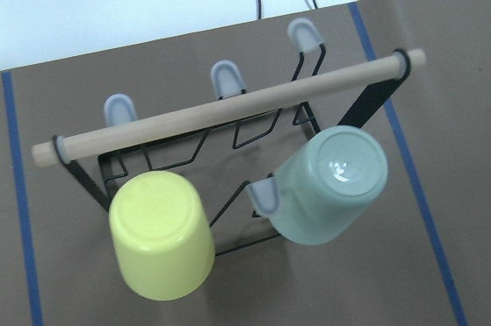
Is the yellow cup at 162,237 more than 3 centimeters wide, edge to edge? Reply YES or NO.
YES
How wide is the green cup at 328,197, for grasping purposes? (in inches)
2.5 inches
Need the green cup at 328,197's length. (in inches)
It measures roughly 3.9 inches.
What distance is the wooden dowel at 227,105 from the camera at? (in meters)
The camera is 0.245 meters from the wooden dowel at 227,105.
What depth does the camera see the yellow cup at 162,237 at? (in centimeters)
The yellow cup at 162,237 sits about 24.7 centimeters away.
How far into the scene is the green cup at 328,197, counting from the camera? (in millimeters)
Roughly 259 millimeters from the viewpoint.
